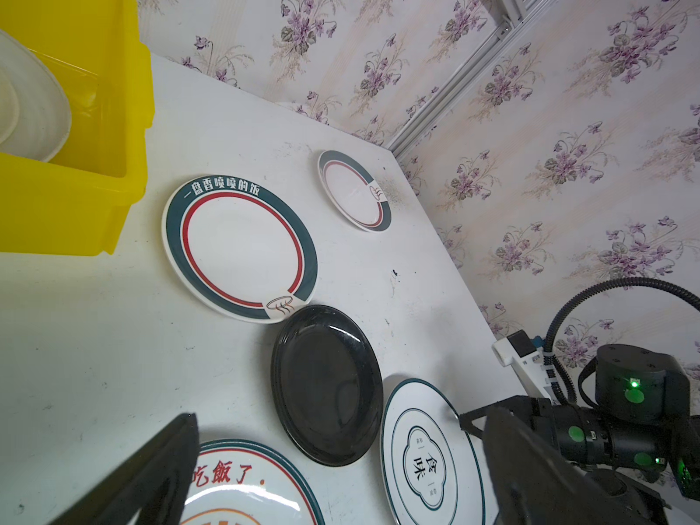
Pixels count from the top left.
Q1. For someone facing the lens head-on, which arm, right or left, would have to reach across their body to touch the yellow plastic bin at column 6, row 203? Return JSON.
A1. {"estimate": "left"}

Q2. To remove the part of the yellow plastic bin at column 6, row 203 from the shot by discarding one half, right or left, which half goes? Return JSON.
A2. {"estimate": "left"}

